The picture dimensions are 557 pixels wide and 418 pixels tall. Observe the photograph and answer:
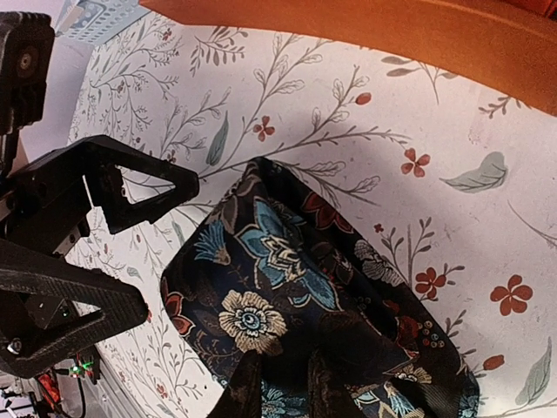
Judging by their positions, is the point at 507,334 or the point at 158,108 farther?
the point at 158,108

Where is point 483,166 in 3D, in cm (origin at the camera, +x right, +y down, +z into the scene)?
(8.0, -1.6, 9.7)

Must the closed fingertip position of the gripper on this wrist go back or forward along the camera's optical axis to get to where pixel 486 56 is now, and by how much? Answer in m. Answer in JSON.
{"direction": "back", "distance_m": 0.019}

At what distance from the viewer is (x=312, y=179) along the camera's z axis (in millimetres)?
141

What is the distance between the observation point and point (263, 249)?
92mm

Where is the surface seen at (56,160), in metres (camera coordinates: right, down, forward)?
(-0.123, -0.025, 0.130)

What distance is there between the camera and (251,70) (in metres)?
0.167

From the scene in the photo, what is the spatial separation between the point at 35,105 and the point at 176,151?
0.362 feet

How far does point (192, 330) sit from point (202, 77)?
0.552 feet

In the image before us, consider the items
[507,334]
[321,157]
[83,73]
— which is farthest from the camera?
[83,73]

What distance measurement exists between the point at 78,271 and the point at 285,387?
76 mm

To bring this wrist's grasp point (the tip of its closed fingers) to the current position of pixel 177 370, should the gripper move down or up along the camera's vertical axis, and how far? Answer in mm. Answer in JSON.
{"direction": "down", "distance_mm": 78}

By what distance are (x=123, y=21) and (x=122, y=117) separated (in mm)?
128

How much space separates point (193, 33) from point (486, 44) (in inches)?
8.35

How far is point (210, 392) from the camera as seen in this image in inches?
7.16

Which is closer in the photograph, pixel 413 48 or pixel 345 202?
pixel 413 48

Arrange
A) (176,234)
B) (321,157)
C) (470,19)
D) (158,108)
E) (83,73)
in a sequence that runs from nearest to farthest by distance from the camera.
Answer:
(470,19) → (321,157) → (176,234) → (158,108) → (83,73)

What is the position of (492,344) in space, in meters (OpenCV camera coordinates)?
(0.086, 0.056, 0.090)

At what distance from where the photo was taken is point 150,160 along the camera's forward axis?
0.162 metres

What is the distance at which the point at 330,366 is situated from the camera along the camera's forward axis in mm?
75

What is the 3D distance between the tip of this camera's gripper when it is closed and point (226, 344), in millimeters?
21

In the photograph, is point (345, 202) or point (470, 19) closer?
point (470, 19)

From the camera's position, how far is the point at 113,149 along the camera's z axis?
0.516 feet

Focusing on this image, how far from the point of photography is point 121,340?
0.263 m

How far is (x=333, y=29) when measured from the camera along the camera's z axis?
0.396ft

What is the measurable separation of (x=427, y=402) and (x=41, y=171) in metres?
0.209

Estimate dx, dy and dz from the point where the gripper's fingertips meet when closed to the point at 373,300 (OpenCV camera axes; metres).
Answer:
(0.036, -0.015, 0.016)
